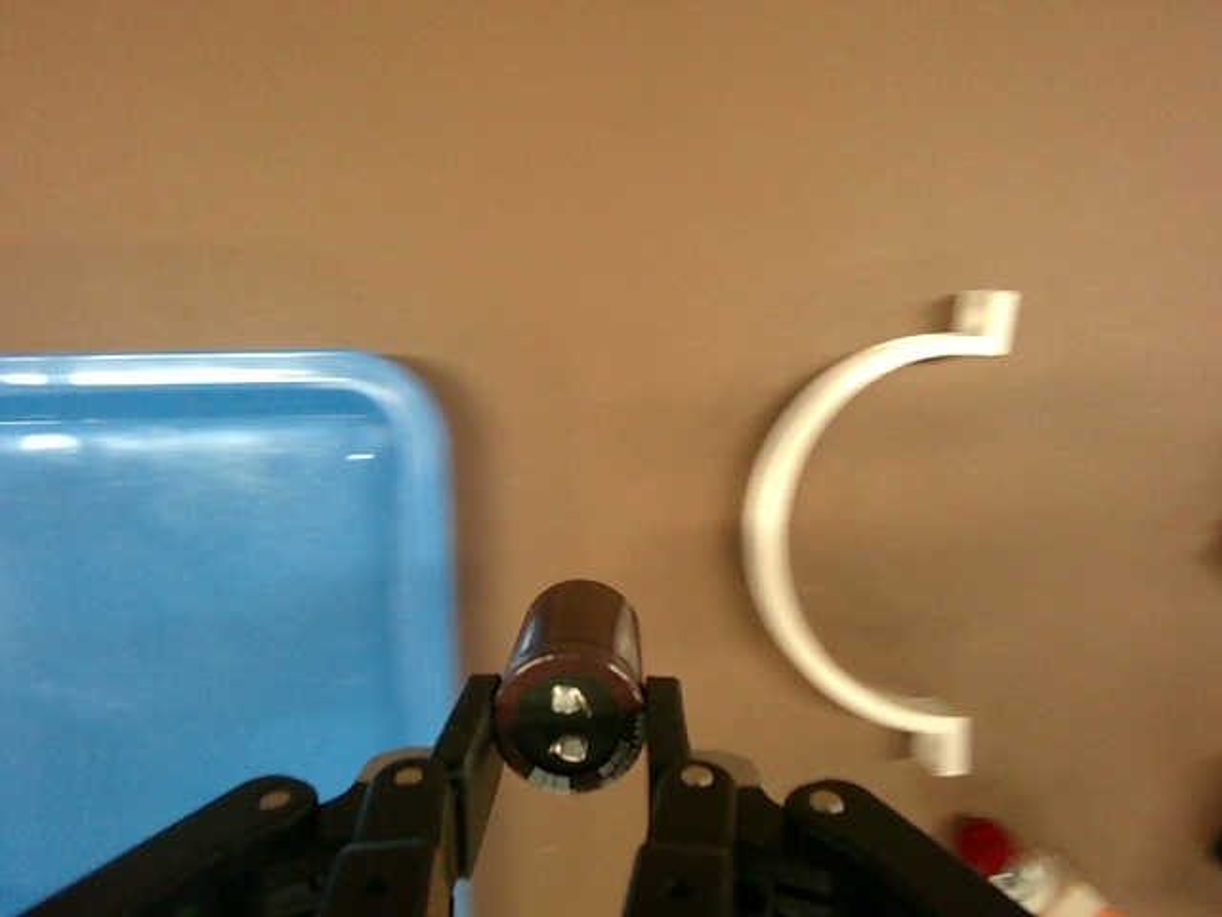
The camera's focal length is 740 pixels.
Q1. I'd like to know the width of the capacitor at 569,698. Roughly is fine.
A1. 3 cm

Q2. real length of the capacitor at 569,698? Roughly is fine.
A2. 5 cm

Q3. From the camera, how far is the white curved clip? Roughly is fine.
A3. 29 cm

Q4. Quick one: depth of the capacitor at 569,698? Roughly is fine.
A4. 14 cm

